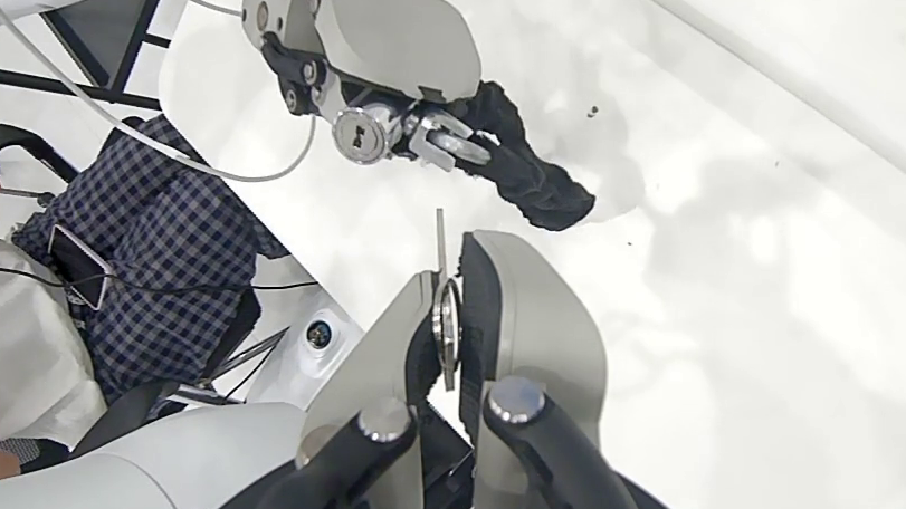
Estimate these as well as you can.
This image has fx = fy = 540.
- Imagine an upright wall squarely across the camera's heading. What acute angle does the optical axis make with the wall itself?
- 28°
